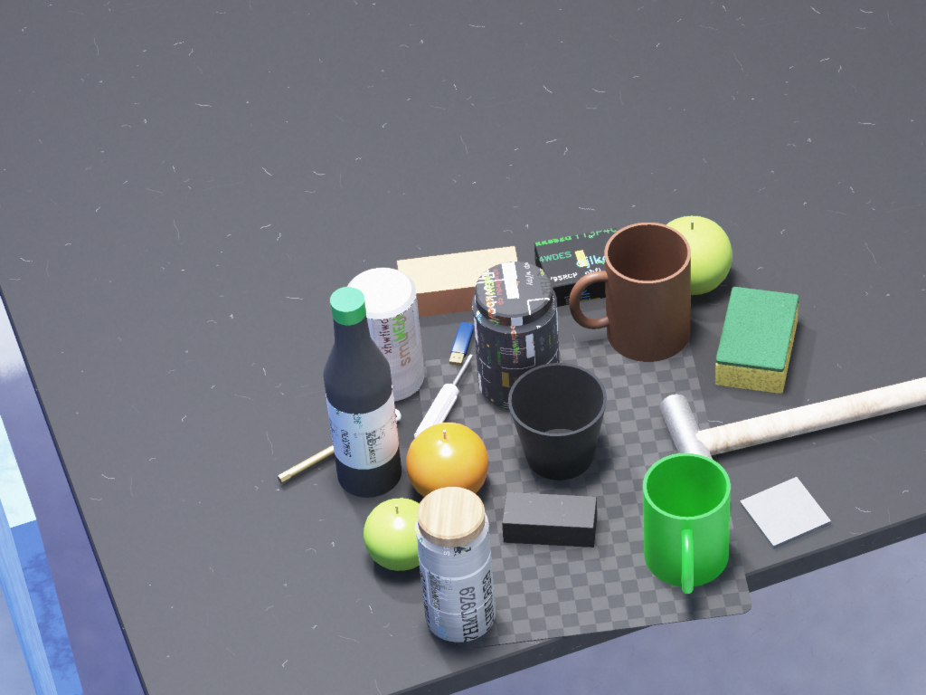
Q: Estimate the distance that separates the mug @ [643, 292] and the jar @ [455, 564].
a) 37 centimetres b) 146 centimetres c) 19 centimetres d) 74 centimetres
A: a
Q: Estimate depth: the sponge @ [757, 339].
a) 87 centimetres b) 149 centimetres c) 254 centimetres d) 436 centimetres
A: c
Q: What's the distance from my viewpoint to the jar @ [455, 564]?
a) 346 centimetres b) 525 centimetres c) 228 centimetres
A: c
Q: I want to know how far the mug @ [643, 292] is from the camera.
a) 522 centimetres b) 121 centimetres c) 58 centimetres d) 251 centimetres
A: d
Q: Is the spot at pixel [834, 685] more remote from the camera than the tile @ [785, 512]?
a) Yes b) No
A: a
